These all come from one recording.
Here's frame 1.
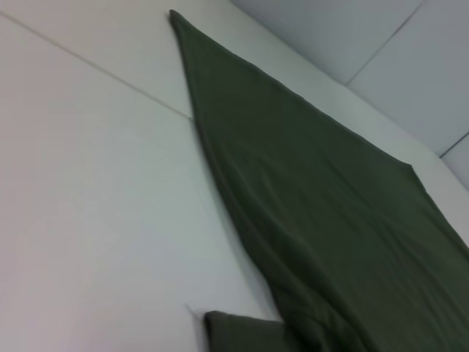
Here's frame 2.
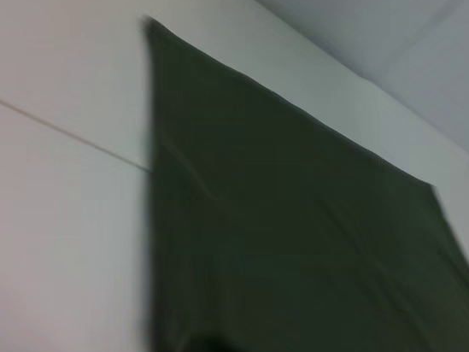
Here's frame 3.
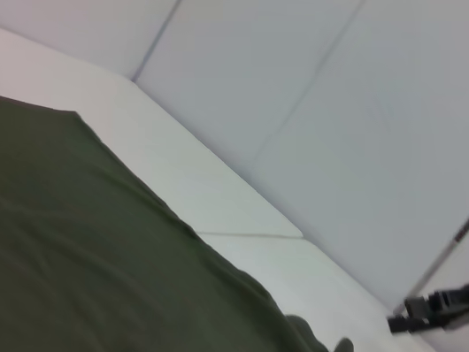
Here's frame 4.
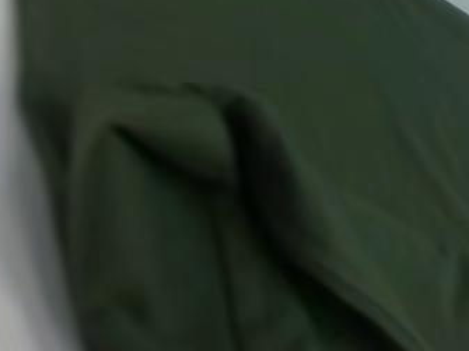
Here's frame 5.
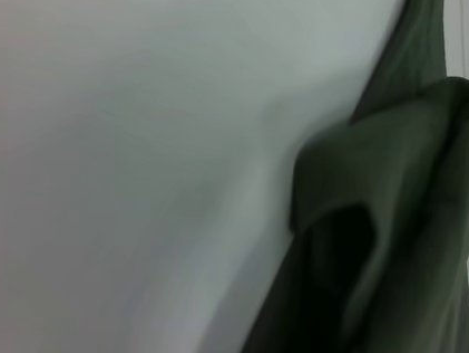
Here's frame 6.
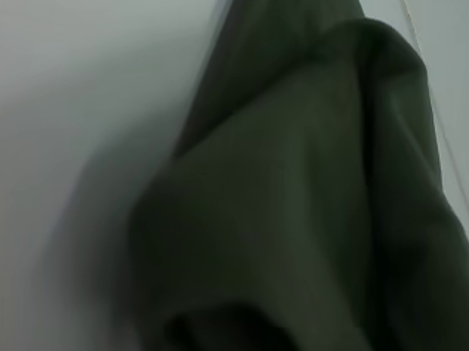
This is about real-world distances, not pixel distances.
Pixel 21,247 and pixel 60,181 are 0.6 inches apart.
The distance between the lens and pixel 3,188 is 6.0 inches.
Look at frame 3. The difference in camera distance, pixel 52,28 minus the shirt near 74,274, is 23.2 inches.
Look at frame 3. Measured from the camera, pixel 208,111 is 45.3 inches away.
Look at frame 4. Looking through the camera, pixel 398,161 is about 16.1 inches away.
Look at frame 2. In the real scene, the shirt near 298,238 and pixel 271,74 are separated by 12.0 inches, point to point.
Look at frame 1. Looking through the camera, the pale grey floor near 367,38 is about 38.9 inches away.
